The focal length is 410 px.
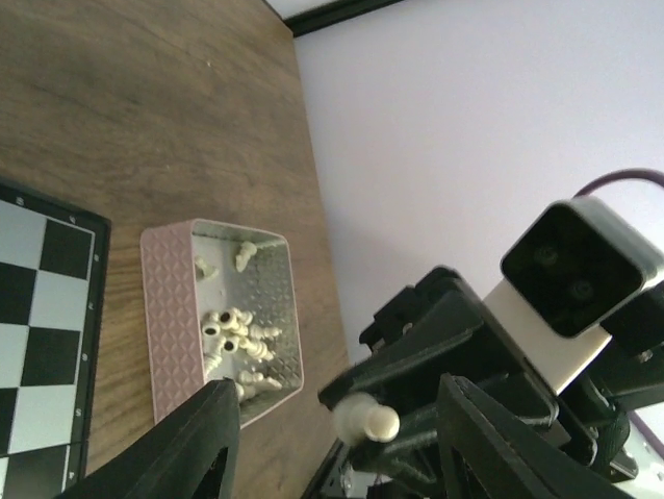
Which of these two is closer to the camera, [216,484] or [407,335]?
[216,484]

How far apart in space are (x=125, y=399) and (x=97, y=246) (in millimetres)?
111

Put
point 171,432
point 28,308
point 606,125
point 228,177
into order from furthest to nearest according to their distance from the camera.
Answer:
point 606,125, point 228,177, point 28,308, point 171,432

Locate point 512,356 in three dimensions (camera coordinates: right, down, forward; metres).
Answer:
(0.072, 0.043, 0.162)

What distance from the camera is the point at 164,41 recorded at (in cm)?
39.7

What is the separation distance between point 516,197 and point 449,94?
0.718ft

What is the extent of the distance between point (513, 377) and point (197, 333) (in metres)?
0.225

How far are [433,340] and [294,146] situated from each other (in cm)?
56.7

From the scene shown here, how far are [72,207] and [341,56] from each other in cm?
65.0

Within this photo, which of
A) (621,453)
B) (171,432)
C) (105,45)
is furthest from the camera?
(105,45)

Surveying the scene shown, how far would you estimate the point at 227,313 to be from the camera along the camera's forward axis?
1.312 ft

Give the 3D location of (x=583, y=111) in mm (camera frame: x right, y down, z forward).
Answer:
(414, -226, 662)

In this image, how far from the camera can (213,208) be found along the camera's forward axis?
43.1 cm

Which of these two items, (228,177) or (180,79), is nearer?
(180,79)

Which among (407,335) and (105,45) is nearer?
(407,335)

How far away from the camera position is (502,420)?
68 mm

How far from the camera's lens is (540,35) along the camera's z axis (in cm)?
67.3

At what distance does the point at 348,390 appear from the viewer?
0.124 metres

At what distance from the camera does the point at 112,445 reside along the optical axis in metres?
0.274

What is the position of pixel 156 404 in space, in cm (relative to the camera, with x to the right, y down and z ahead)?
(-13.4, 11.8, 30.9)

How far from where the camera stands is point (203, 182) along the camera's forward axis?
0.420 meters

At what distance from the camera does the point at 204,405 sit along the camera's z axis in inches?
2.97

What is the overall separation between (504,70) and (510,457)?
771mm
